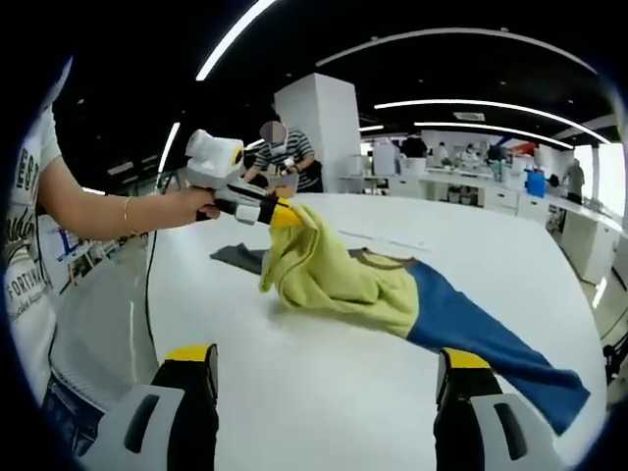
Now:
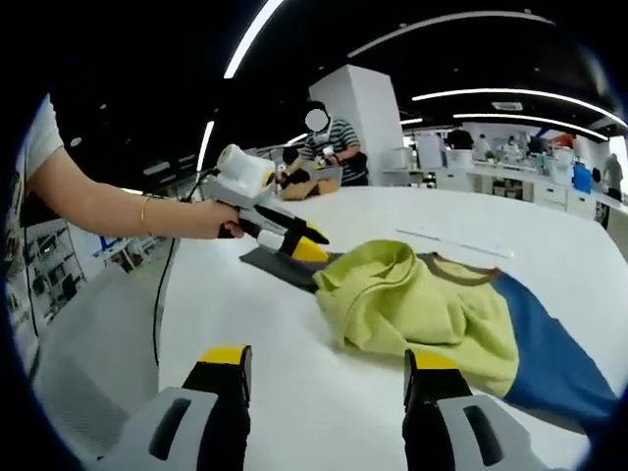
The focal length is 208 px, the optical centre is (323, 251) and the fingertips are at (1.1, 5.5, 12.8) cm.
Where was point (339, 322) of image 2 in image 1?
[279, 284]
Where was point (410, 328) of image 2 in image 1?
[332, 289]
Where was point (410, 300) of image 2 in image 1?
[331, 269]
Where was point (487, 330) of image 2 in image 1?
[394, 295]
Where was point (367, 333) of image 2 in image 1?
[304, 294]
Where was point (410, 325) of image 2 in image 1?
[332, 287]
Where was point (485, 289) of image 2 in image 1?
[399, 271]
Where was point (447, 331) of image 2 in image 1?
[360, 292]
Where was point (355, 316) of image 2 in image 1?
[292, 281]
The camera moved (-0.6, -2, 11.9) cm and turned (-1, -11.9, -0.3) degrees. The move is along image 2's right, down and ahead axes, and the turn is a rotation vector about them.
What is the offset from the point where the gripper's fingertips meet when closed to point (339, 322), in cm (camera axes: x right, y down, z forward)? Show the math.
In image 1: (279, 284)
Lens distortion: too large to triangulate
Depth ≈ 21.3 cm
Right of the camera ≈ 1.7 cm
Down from the camera ≈ 7.6 cm
From the fingertips = (right, down, depth) − fingertips = (1.7, 7.6, 21.3) − (1.1, 5.5, 12.8) = (0.6, 2.1, 8.5) cm
Would closing now pinch that exact spot? no
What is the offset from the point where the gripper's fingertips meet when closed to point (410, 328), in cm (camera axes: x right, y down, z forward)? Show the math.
In image 1: (332, 289)
Lens distortion: too large to triangulate
Depth ≈ 18.6 cm
Right of the camera ≈ 8.7 cm
Down from the camera ≈ 7.7 cm
From the fingertips = (right, down, depth) − fingertips = (8.7, 7.7, 18.6) − (1.1, 5.5, 12.8) = (7.6, 2.2, 5.8) cm
Would closing now pinch that exact spot? no
